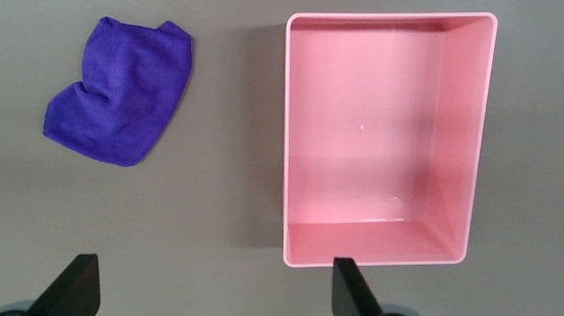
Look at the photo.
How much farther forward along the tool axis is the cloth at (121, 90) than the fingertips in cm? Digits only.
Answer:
37.8
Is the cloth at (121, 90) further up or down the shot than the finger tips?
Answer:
up
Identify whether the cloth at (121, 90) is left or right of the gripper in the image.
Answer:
left
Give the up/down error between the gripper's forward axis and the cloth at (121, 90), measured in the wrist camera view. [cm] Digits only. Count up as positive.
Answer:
+5.7
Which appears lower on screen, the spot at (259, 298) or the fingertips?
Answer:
the spot at (259, 298)
